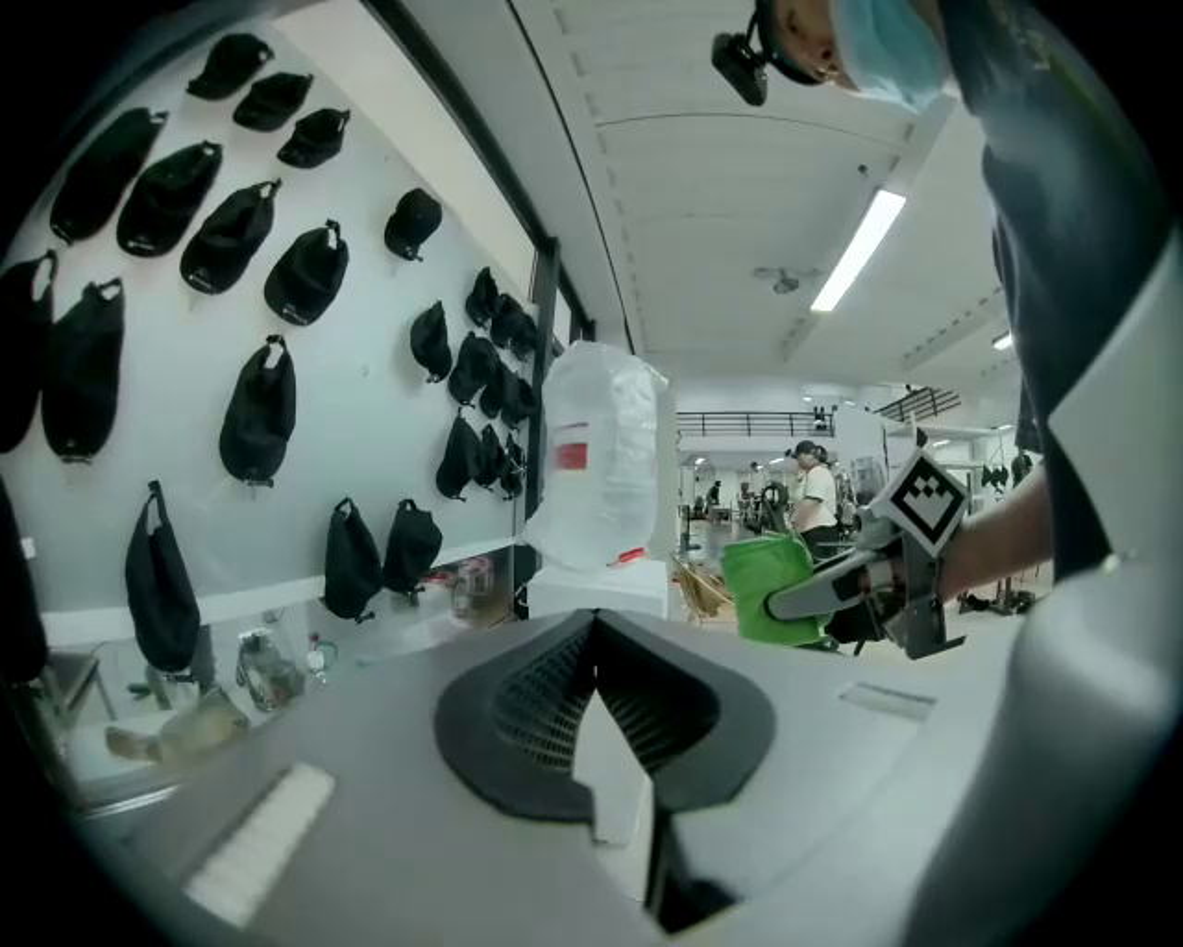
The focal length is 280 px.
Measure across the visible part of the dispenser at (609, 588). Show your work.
Actual size ~ 27.5 cm
Edges: (527, 588), (668, 588)
Size in pixels = 668 - 527 = 141 px
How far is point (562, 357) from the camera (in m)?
0.628
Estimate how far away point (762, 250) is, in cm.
163.3
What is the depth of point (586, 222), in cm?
140.0
